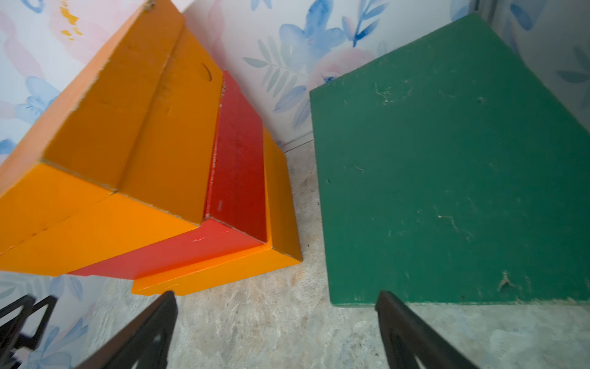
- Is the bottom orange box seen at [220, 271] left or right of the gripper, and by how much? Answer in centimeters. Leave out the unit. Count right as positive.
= -11.2
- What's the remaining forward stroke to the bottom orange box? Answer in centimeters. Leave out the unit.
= 20.3
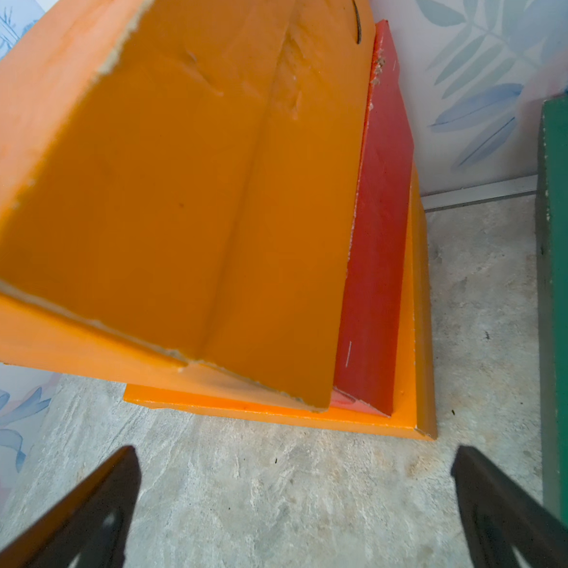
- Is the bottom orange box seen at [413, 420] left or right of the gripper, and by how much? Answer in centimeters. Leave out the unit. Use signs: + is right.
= 7.5
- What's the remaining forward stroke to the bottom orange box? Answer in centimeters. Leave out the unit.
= 10.0
